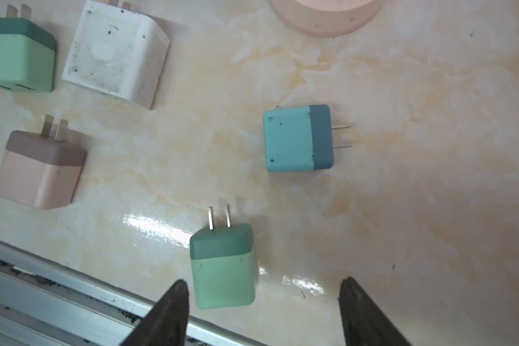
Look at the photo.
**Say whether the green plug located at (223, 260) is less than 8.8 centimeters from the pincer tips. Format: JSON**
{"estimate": true}

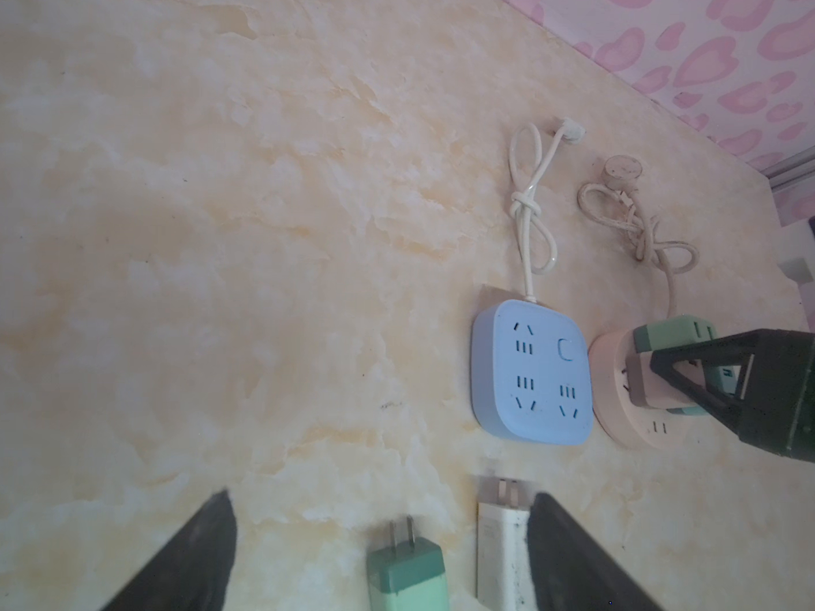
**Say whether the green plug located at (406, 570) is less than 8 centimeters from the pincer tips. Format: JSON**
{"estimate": false}

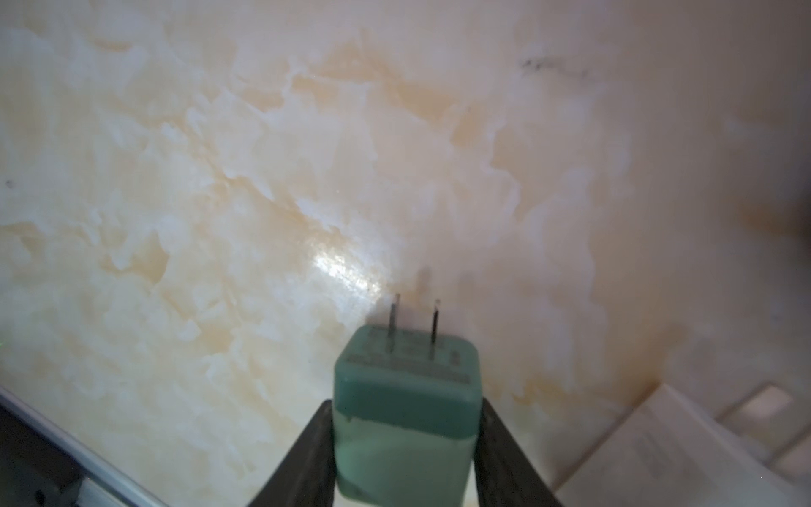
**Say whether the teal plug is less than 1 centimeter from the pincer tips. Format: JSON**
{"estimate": false}

